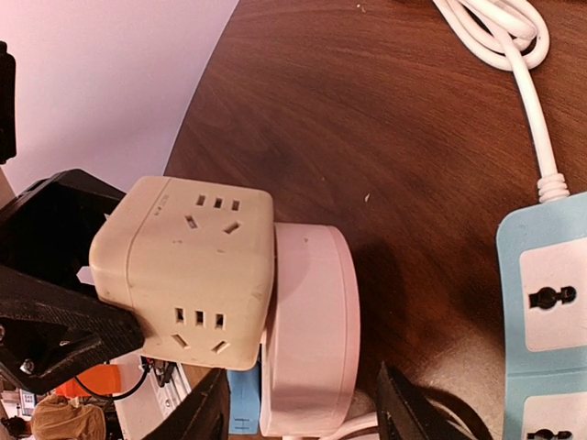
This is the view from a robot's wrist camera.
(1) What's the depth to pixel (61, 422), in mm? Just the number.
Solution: 1232
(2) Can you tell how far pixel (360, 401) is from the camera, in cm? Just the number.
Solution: 15.2
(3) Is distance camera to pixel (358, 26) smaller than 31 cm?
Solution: yes
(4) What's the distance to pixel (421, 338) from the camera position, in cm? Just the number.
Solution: 13.5
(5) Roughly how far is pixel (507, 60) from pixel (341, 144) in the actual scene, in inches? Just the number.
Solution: 4.4
